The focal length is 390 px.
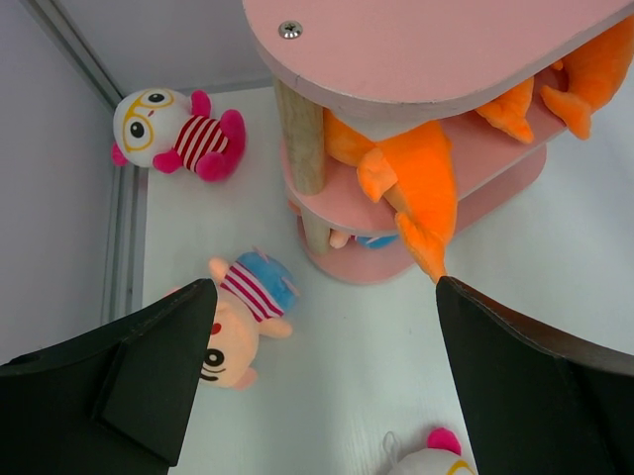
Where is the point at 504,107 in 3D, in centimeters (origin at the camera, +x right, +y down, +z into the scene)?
(16.2, -11.6, 34.1)

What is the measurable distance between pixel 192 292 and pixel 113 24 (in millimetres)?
583

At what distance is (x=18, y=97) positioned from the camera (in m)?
0.450

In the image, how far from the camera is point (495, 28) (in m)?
0.202

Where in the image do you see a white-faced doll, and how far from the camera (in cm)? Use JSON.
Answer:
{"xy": [172, 134], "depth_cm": 54.0}

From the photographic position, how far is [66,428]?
0.219ft

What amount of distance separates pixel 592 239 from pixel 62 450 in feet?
2.067

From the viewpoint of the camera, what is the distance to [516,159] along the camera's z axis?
0.369 m

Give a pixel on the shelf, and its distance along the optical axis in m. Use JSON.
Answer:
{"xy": [425, 49], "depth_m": 0.198}

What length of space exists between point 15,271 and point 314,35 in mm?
420

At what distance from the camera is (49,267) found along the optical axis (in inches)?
18.52

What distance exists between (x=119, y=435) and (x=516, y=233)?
0.559 meters

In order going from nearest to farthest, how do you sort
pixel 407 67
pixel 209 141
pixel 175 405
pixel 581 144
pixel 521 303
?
1. pixel 175 405
2. pixel 407 67
3. pixel 521 303
4. pixel 209 141
5. pixel 581 144

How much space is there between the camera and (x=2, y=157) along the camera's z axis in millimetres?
418

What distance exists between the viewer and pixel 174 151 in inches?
21.48

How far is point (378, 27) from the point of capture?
20.4 centimetres

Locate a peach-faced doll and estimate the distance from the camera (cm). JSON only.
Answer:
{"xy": [234, 327], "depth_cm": 42.0}

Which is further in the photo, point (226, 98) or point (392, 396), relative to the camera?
point (226, 98)

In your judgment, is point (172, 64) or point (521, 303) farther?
point (172, 64)

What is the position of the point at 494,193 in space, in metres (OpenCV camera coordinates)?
(0.243, -0.063, 0.541)
